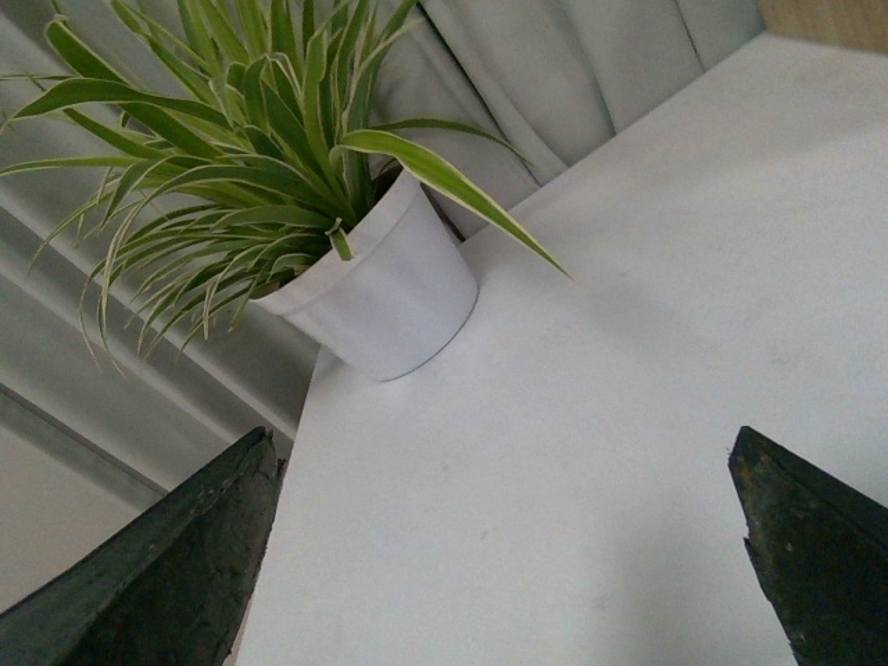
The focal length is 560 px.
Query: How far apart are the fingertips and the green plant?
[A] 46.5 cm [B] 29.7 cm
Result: [B]
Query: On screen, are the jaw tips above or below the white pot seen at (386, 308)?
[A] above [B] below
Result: [B]
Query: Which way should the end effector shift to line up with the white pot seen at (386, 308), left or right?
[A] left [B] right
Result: [A]
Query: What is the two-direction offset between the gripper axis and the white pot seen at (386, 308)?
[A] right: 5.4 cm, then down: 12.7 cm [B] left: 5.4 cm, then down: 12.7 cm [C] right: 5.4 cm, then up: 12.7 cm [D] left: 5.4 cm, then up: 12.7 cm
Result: [B]
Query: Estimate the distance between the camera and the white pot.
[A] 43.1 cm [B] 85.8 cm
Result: [A]
